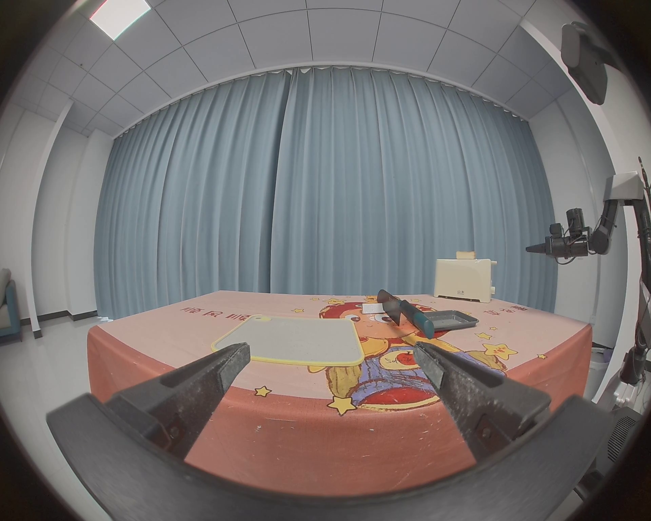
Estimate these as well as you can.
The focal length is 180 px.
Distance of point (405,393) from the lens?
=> 6.3 inches
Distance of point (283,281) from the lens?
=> 48.0 inches
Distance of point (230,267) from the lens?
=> 48.9 inches
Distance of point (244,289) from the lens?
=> 48.2 inches
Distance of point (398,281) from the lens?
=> 48.2 inches
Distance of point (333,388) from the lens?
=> 7.1 inches
